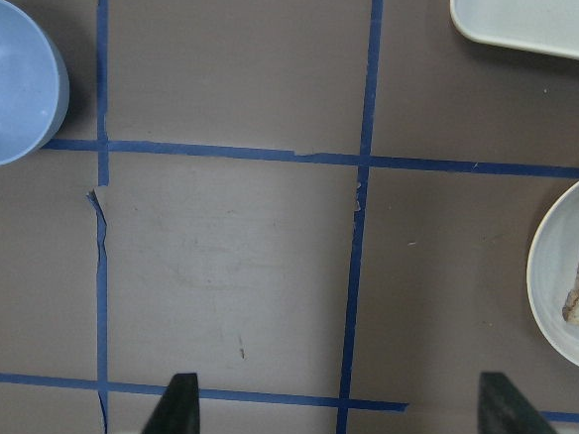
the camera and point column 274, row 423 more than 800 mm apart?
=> no
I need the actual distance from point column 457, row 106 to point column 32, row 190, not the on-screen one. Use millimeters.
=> Point column 32, row 190 lies at a distance from point column 457, row 106 of about 399 mm.
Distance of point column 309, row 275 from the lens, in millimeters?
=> Looking through the camera, point column 309, row 275 is about 435 mm away.
